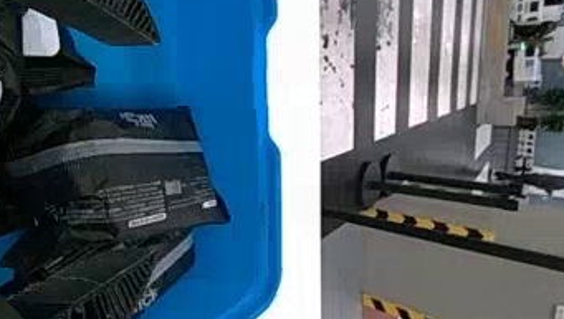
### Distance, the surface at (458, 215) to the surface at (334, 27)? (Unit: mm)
1435

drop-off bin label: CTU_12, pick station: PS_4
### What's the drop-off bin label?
CTU_12

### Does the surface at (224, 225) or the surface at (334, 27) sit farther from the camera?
surface at (334, 27)

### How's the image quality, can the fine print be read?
It's a bit soft and low-res, so the fine print isn't readable.

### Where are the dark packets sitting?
The dark packets are inside the blue plastic bin.

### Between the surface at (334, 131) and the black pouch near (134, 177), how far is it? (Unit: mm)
1883

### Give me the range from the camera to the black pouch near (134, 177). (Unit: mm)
181

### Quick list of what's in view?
Blue bin, black packets, dark ribbed gripper fingers, striped floor or panel, black posts, yellow-black hazard tape, some greenery

